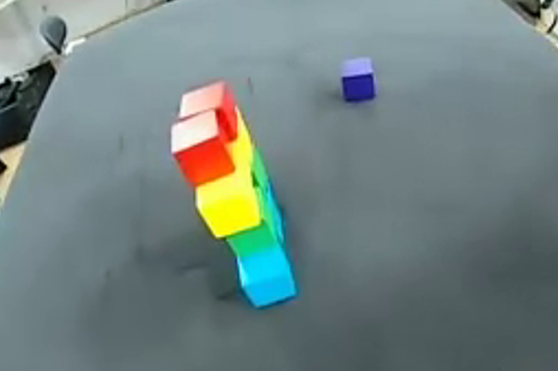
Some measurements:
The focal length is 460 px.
Would you mind estimating how wide the yellow cube seen at column 229, row 207 is? Round it. -> 3 cm.
What is the distance between the camera and the yellow cube seen at column 229, row 207? Round it. -> 27 cm.
Depth comparison between the red cube seen at column 196, row 139 and the purple cube seen at column 356, row 73: which is farther? -> The purple cube.
